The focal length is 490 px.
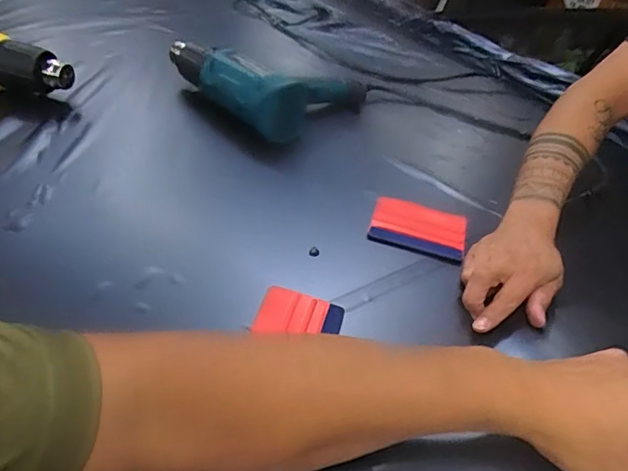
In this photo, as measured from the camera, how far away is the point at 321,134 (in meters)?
0.66

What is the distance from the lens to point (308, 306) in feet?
1.44

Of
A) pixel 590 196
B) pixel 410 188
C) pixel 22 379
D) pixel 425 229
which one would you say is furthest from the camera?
pixel 590 196

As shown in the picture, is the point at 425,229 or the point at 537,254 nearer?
the point at 537,254

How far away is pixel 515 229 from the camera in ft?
1.62

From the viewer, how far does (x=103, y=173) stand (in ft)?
2.00

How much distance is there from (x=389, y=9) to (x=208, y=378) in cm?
108.1

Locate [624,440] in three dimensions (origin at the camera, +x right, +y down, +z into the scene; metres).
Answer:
(0.179, 0.118, 0.285)

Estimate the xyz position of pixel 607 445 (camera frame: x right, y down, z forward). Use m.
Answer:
(0.170, 0.122, 0.287)

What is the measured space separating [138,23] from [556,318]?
0.90 metres

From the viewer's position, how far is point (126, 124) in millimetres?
636

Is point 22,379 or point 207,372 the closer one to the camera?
point 22,379

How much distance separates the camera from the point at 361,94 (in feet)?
2.33

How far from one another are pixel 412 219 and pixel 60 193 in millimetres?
420

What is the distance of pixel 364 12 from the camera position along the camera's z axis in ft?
3.90

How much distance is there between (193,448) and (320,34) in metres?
0.95

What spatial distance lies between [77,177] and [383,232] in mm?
373

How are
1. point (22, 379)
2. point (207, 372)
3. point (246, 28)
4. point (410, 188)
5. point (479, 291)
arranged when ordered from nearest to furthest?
point (22, 379), point (207, 372), point (479, 291), point (410, 188), point (246, 28)

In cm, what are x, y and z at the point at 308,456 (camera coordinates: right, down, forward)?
(-0.3, 13.6, 30.2)

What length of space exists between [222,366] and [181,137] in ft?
1.38

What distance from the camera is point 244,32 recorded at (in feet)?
3.43

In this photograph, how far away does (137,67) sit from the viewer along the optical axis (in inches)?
31.56

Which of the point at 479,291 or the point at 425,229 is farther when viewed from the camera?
the point at 425,229
